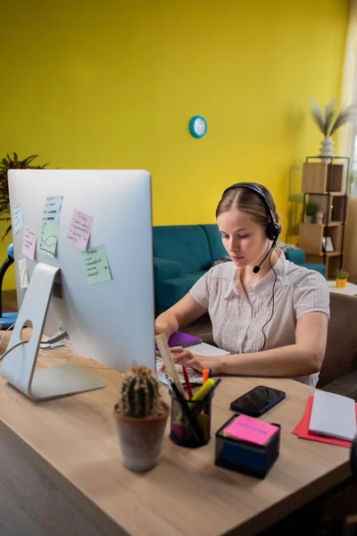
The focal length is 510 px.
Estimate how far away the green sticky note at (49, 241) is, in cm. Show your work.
Opposite edges: (53, 220), (50, 256)
Real span across the view ~ 8.4 cm
Span in the image = sqrt((53 - 50)**2 + (256 - 220)**2) = 36 px
Depth = focal length * real span / span in the image = 510 * 8.4 / 36 = 119.0 cm
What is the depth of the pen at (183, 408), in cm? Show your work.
Opposite edges: (170, 379), (200, 444)
Real span across the view ~ 13.1 cm
Span in the image = sqrt((200 - 170)**2 + (444 - 379)**2) = 72 px
Depth = focal length * real span / span in the image = 510 * 13.1 / 72 = 92.8 cm
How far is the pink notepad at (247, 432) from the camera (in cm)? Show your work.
Opposite edges: (222, 432), (278, 427)
Real span across the view ~ 10.0 cm
Span in the image = sqrt((278 - 222)**2 + (432 - 427)**2) = 56 px
Depth = focal length * real span / span in the image = 510 * 10.0 / 56 = 91.1 cm
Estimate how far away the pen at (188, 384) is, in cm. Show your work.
Opposite edges: (183, 365), (191, 399)
Real span across the view ~ 6.8 cm
Span in the image = sqrt((191 - 183)**2 + (399 - 365)**2) = 35 px
Depth = focal length * real span / span in the image = 510 * 6.8 / 35 = 99.1 cm
